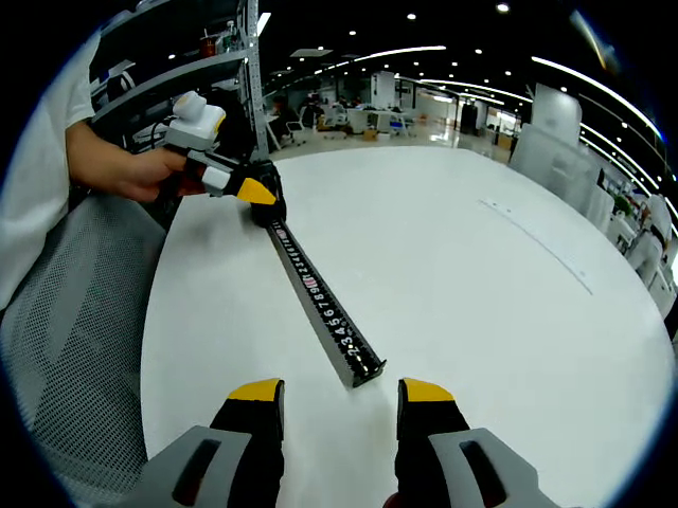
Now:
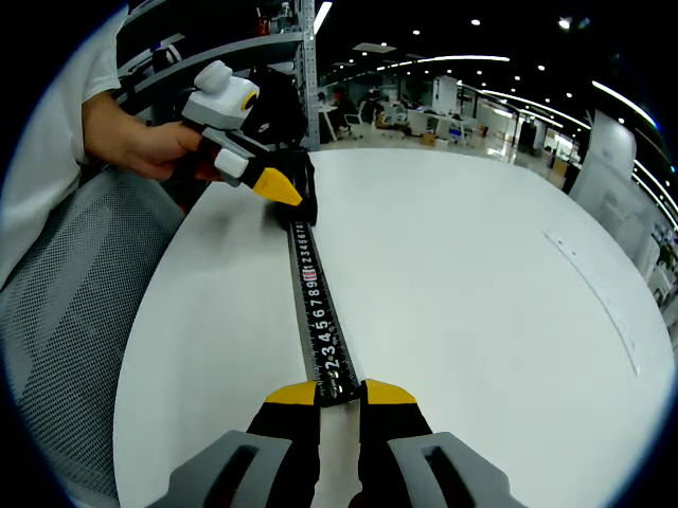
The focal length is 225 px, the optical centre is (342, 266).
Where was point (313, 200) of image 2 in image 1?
[282, 202]
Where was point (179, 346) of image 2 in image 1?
[198, 327]
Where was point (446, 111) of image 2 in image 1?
[385, 105]
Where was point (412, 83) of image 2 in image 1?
[350, 82]
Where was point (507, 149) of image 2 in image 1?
[450, 133]
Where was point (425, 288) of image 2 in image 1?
[382, 247]
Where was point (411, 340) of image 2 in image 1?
[380, 281]
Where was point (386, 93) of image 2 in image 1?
[324, 96]
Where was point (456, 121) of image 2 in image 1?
[395, 113]
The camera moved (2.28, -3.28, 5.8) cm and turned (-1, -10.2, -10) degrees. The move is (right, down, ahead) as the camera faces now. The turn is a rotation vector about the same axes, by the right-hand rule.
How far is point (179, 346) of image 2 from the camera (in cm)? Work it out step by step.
Same point in image 1: (198, 327)
Lens distortion: too large to triangulate
Depth by eye ≈ 13.9 cm
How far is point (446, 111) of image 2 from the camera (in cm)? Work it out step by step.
Same point in image 1: (385, 105)
Lens distortion: too large to triangulate
Depth by eye ≈ 388.5 cm
